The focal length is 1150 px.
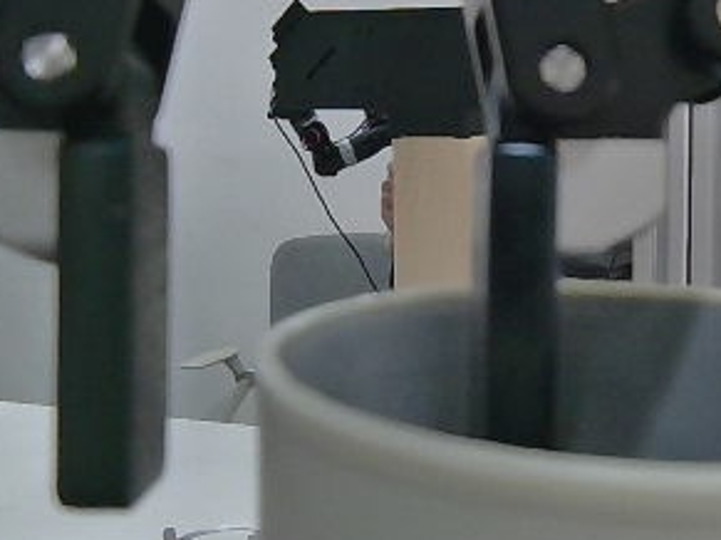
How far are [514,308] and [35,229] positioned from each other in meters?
0.055

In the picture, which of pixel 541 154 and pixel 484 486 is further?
pixel 541 154

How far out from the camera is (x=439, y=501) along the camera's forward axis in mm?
95

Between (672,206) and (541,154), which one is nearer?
(541,154)

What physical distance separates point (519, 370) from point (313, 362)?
0.086ft

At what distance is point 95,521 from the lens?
4.122 feet

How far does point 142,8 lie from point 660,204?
0.209 ft

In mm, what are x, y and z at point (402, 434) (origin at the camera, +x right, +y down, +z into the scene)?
(4, 14, 98)

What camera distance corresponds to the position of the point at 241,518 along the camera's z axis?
48.51 inches

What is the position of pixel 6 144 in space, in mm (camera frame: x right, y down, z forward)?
(-39, -14, 133)

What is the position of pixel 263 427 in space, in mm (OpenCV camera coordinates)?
(-10, 16, 118)

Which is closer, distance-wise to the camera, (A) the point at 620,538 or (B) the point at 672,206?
(A) the point at 620,538

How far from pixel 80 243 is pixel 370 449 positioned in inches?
1.85

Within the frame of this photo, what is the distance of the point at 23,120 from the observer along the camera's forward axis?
0.434 ft

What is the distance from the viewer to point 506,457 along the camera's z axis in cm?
9.2

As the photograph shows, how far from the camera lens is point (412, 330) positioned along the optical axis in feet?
0.514

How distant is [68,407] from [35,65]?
0.037 metres

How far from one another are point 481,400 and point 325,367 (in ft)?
0.068

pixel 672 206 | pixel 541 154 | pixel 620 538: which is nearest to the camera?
pixel 620 538

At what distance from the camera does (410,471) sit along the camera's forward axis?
96 mm

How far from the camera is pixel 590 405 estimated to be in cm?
16.3

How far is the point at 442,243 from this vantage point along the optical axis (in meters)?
1.355

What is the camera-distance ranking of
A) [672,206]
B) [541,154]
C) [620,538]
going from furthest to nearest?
[672,206]
[541,154]
[620,538]
